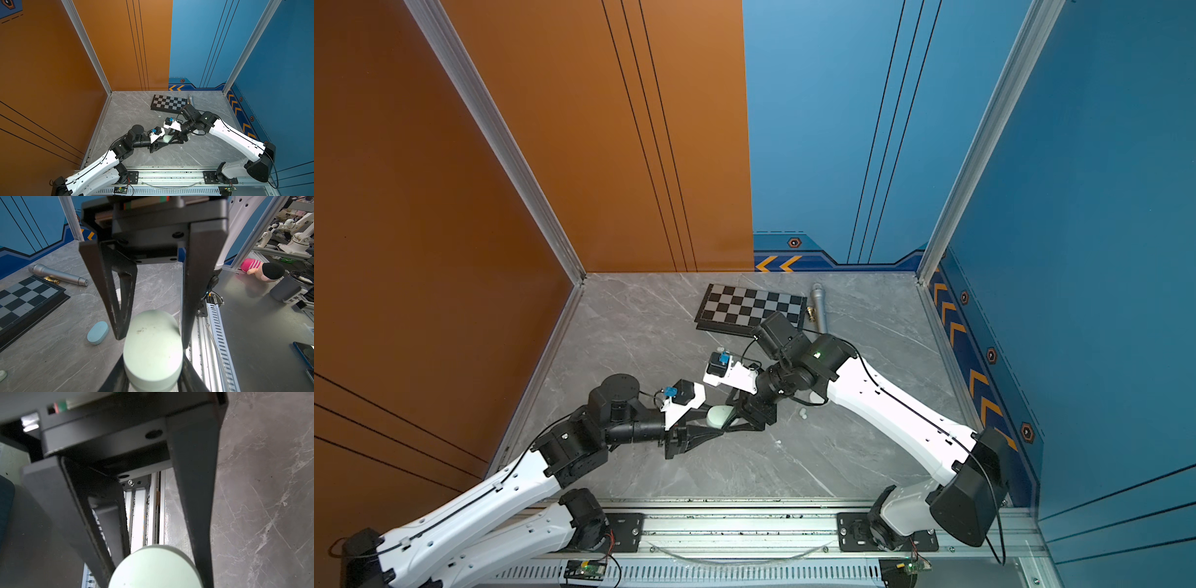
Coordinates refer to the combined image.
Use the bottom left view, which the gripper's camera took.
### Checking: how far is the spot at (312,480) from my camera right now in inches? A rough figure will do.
12 inches.

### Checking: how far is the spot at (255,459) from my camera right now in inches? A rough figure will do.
14 inches.

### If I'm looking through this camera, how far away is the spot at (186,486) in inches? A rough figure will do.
3 inches.

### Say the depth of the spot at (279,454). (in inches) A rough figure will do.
13 inches.

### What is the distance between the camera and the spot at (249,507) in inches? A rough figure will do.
12 inches.

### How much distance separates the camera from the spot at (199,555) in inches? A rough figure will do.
3 inches.

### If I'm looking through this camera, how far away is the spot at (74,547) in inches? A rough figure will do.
4 inches.

